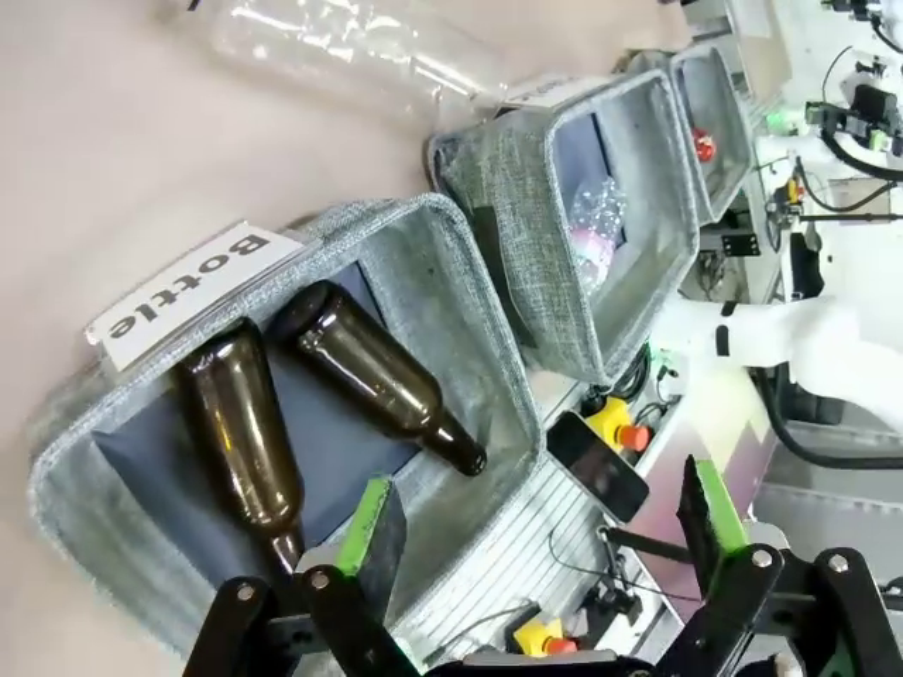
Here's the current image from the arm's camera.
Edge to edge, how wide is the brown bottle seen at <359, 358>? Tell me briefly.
Close to 4.7 cm.
